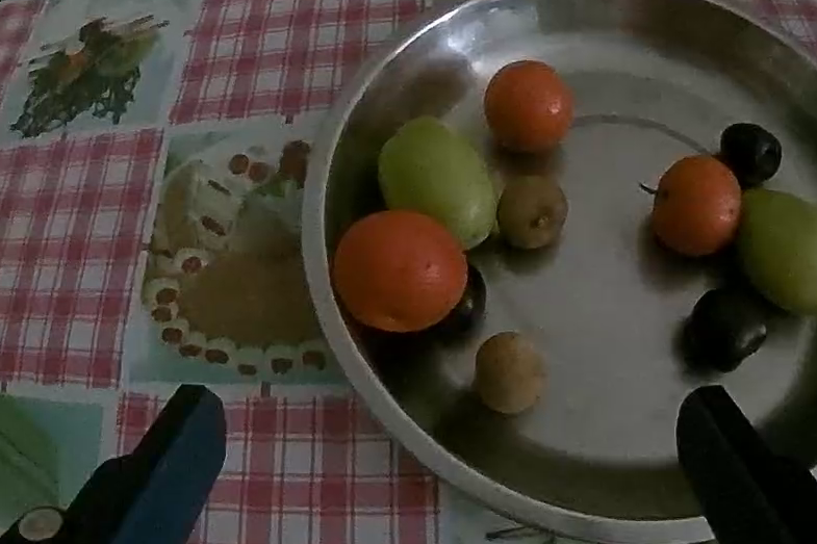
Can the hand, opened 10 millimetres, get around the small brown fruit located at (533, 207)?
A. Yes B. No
B. No
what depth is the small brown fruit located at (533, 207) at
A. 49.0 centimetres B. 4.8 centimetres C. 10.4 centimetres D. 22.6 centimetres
D. 22.6 centimetres
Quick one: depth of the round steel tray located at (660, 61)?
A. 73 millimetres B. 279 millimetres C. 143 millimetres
B. 279 millimetres
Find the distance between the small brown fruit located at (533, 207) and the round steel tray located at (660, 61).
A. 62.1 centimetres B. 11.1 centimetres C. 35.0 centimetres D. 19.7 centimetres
B. 11.1 centimetres
